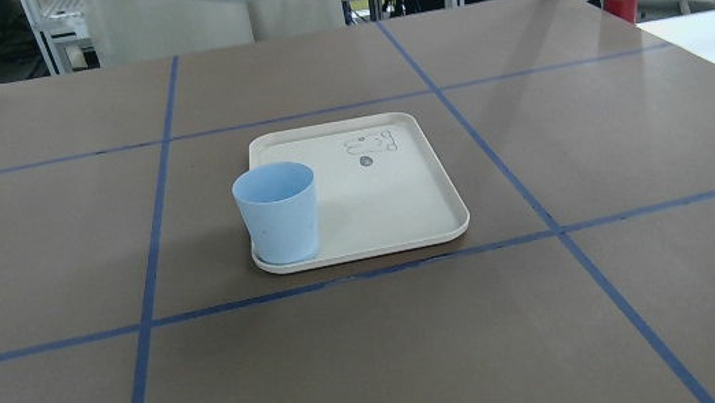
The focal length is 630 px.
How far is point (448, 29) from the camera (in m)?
1.193
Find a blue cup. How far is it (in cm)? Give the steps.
Position in the image: (292, 236)
Opposite edges: (271, 164), (281, 263)
Apparent span = sqrt((281 - 271)**2 + (263 - 164)**2) = 100 px
Physical span ~ 9.8 cm
Distance = focal length * physical span / apparent span = 630 * 9.8 / 100 = 61.7 cm
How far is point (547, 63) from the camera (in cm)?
99.6
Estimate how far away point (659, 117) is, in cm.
80.5
